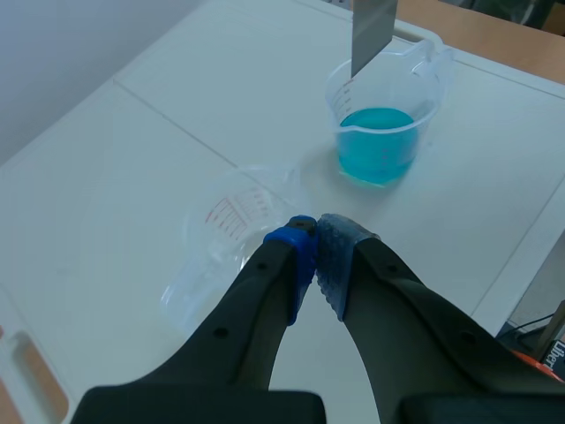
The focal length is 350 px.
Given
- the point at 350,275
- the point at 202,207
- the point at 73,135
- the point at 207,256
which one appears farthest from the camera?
the point at 73,135

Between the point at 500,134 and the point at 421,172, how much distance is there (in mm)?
88

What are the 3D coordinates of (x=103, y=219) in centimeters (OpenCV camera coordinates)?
(-20.2, 0.1, 38.4)

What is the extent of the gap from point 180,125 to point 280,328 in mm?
380

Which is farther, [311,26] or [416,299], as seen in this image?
[311,26]

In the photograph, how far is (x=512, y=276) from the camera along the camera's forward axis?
10.89 inches

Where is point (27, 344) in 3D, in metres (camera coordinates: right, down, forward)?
(-0.251, 0.123, 0.334)

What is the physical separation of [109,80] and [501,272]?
1.755ft

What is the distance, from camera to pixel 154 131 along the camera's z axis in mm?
431

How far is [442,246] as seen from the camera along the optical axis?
29.9 centimetres

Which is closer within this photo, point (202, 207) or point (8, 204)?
point (202, 207)

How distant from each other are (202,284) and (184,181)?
0.125 meters

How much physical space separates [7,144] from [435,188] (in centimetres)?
65.0

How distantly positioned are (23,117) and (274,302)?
0.661m

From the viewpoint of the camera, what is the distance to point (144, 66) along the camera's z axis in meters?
0.490

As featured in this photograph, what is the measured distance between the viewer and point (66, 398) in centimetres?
30.4

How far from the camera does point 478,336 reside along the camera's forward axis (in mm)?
68

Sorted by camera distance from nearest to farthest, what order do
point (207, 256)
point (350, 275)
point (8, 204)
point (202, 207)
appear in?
point (350, 275), point (207, 256), point (202, 207), point (8, 204)

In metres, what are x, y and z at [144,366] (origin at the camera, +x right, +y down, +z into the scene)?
(-0.124, 0.129, 0.302)

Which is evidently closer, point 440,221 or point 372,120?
point 440,221

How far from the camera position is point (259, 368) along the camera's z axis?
77mm

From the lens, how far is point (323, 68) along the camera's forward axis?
0.427 meters

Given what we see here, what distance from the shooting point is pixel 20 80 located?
1.748ft
